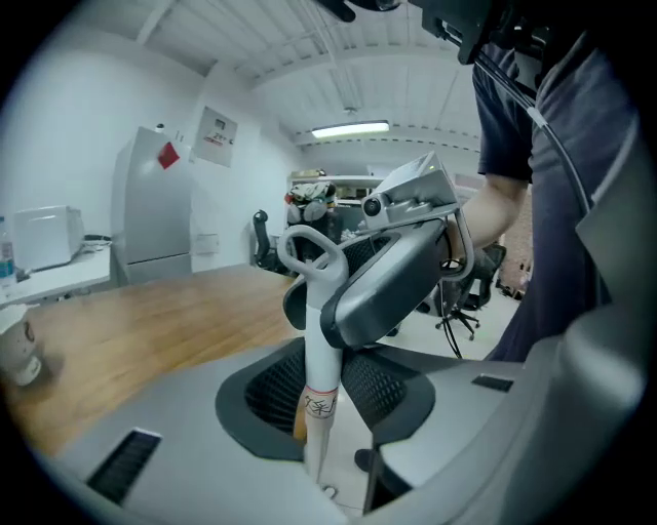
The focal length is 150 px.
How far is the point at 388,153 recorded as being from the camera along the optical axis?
284.3 cm

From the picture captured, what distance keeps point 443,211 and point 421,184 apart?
0.104 feet

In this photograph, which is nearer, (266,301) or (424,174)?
(424,174)

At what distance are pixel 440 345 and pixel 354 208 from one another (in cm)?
212.9

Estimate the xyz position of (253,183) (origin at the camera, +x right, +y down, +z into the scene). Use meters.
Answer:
(-1.012, -1.071, 1.973)

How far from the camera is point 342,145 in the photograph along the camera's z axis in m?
3.100

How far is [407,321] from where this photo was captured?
5.590 ft

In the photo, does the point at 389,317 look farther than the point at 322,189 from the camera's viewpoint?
No

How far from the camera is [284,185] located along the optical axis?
112.15 inches

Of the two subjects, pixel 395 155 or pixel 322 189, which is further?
pixel 395 155

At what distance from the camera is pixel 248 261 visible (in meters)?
2.145

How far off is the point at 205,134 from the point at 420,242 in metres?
2.102

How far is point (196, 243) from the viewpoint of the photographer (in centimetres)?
135.6

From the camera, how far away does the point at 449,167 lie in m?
2.451

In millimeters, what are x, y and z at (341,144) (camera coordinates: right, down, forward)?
(396, -2635, 3095)

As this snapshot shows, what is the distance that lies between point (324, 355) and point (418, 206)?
13.1 cm

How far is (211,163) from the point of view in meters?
1.311
